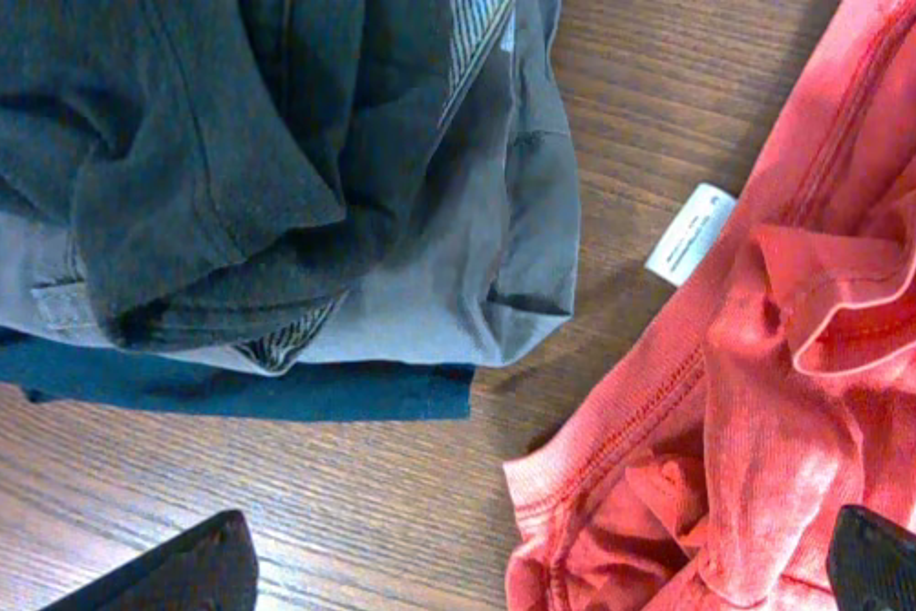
1. Robot, how far forward along the approach axis is the cloth seen at 876,364 from your fingertips? Round it.
Estimated 6 cm.
2. The dark garment seen at 335,392, left of the hand or right of it?
For the dark garment seen at 335,392, it's left.
3. Going 20 cm along the direction the fingers point: short of the dark garment seen at 335,392 still? Yes or no?
No
4. Relative to the hand, does the cloth seen at 876,364 fall on the left or right?
From what I can see, right.
